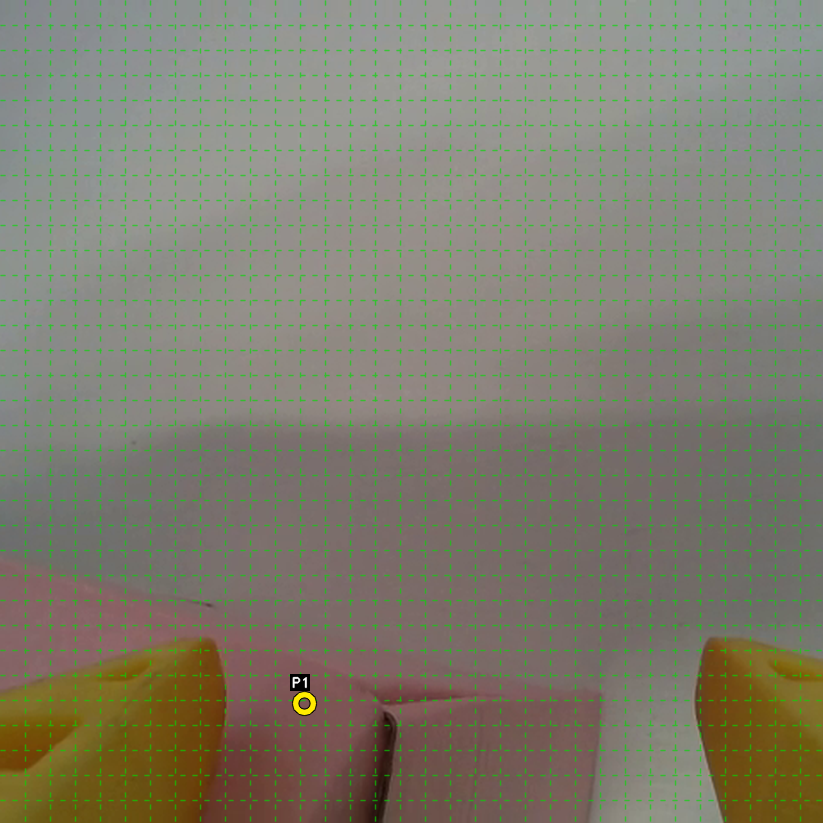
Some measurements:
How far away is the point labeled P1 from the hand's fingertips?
2.6cm.

